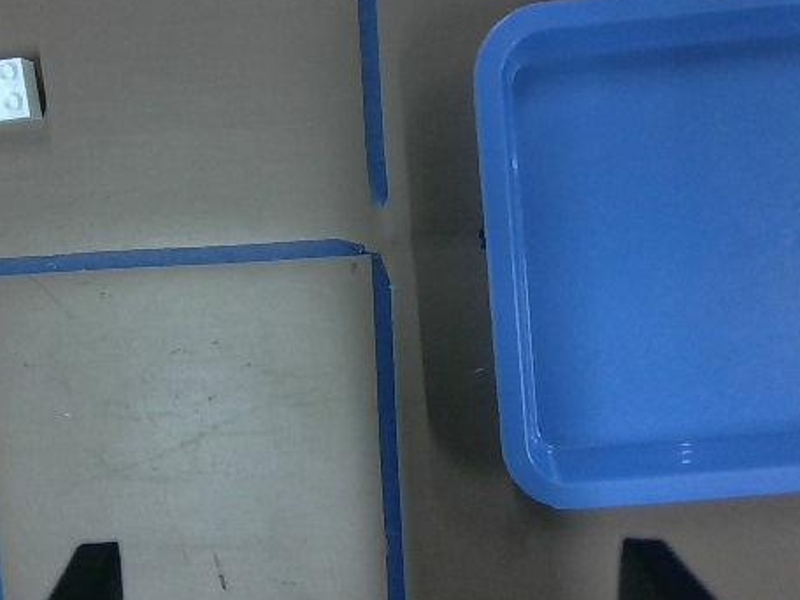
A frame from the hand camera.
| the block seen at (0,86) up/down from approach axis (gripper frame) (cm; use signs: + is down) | -11.7 |
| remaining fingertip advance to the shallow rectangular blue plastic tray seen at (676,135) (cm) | 29.6 |
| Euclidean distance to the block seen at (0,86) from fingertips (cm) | 36.6 |
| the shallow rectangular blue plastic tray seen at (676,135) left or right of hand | right |
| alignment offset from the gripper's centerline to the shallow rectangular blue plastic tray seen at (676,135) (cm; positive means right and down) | (18.3, -9.1) |
